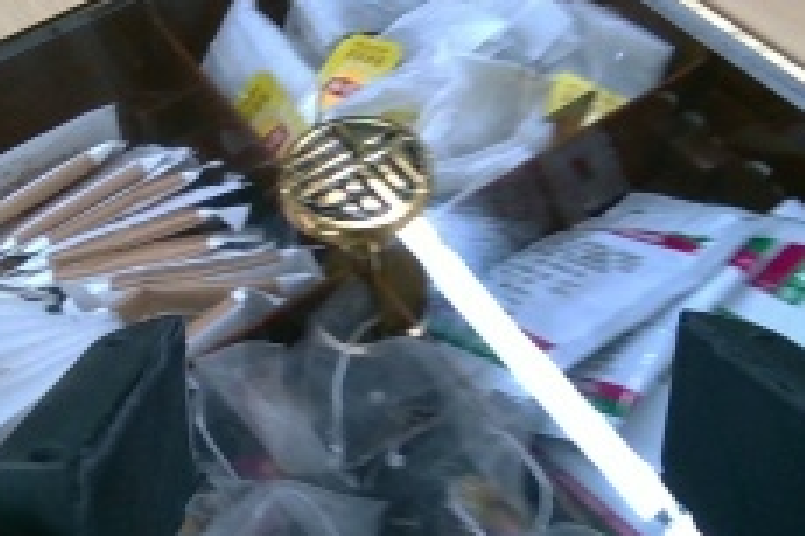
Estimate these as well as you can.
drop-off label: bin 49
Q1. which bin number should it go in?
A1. it should go in bin 49.

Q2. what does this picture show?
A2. a divided box full of tea bags, sachets and packets, with a round gold knob in the middle and dark gripper fingers at the lower corners.

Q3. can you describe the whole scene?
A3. a dark box split into sections holds white bags with yellow tags, brown and white sachets, printed white packets and some sheer mesh-like bags. a round gold knob with a cut-out design sits near the middle, and a bright white streak runs from it toward the lower right. two dark gripper fingers poke in at the bottom corners.

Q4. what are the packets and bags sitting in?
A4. they're in a dark box with divided compartments.

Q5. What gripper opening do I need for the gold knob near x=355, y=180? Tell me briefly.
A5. roughly 3.3 cm

